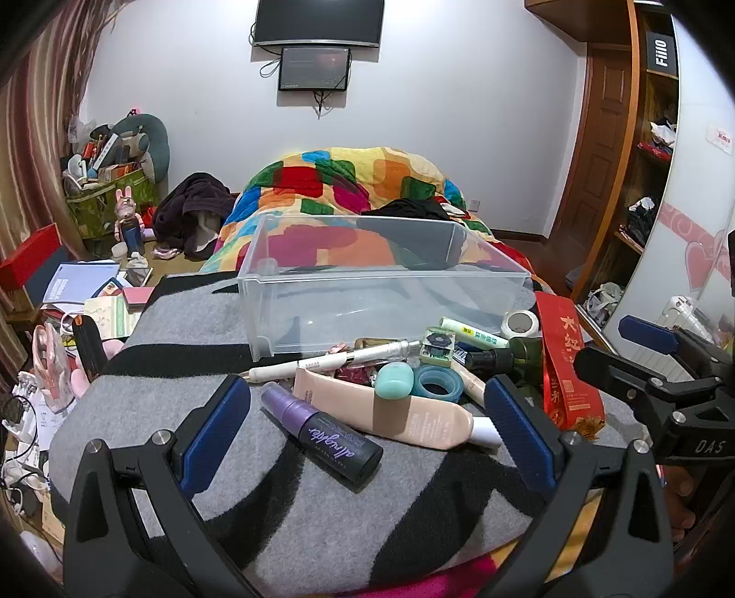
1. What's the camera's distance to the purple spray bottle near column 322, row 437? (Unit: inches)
5.5
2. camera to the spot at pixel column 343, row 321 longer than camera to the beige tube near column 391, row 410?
yes
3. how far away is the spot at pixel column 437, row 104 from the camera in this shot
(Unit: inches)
59.1
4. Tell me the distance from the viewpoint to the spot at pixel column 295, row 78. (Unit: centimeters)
121.4
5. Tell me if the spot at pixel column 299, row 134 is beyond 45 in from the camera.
yes
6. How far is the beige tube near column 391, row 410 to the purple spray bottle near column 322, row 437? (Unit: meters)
0.050
